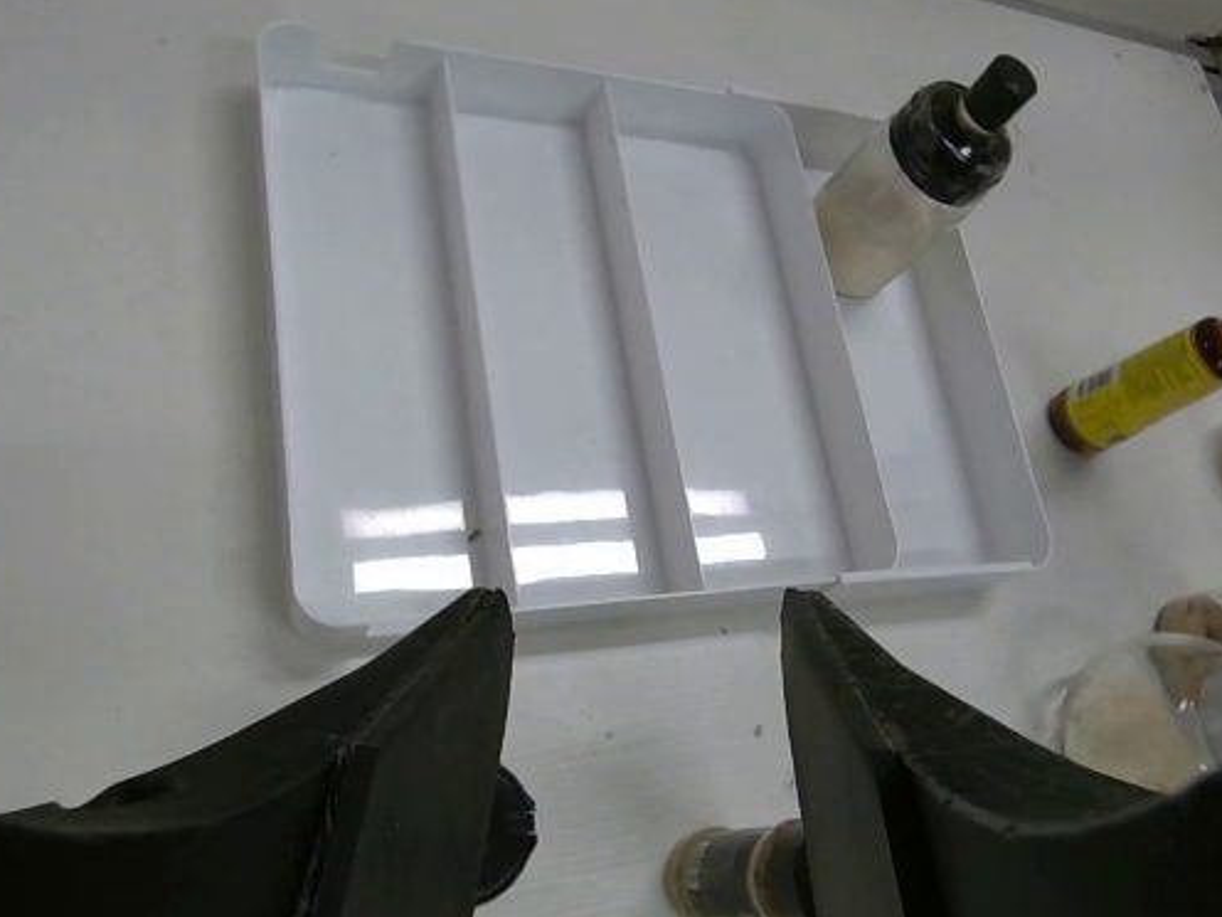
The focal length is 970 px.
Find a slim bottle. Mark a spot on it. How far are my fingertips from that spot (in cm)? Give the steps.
Where the fingertips would meet: at (644, 607), depth ≈ 14.9 cm
Slim bottle: at (1171, 375), depth ≈ 51.5 cm
Forward = object depth - fingertip depth = 51.5 - 14.9 = 36.6 cm
Right of the fingertips ≈ 26.9 cm
Down from the fingertips ≈ -8.4 cm
Straight-line distance = sqrt(forward^2 + right^2 + down^2) = sqrt(36.6^2 + 26.9^2 + (-8.4)^2) = 46.2 cm
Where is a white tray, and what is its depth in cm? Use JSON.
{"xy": [585, 388], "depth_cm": 44.6}
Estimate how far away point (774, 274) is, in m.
0.52
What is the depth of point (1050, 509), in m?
0.56
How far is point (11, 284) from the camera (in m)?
0.36
